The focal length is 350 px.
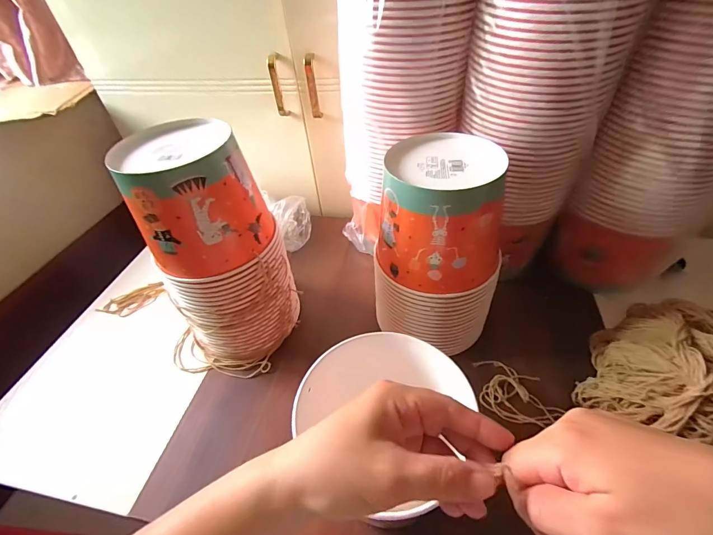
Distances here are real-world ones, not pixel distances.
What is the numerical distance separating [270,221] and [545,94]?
0.352 m

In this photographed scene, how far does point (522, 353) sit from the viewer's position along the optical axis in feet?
1.627

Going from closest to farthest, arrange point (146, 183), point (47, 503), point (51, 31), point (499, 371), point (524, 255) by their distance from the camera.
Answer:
point (146, 183) < point (499, 371) < point (524, 255) < point (47, 503) < point (51, 31)

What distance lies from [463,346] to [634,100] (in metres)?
0.353

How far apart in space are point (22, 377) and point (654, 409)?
2.737ft

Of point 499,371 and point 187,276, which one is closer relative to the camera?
point 187,276

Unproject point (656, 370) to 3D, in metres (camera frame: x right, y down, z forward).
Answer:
(0.329, 0.113, 0.386)

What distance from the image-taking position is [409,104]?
17.40 inches

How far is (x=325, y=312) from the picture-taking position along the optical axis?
0.580 m

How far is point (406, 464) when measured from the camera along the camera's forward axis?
18.7cm

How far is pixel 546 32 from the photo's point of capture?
33.6 centimetres

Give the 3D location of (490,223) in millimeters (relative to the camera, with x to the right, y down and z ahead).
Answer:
(143, -48, 376)

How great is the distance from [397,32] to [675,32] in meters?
0.270

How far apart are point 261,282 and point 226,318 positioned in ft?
0.234

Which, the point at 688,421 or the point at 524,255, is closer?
the point at 688,421

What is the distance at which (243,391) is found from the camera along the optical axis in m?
0.494

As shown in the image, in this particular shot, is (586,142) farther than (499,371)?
No

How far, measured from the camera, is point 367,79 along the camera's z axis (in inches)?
17.05

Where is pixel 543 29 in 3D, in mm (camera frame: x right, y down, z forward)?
(178, -227, 336)

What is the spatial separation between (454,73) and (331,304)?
37.6 cm

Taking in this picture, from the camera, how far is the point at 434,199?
349 mm

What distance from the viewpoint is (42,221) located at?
95.3 centimetres

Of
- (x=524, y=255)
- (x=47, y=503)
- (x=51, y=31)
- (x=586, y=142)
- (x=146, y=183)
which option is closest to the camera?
(x=146, y=183)
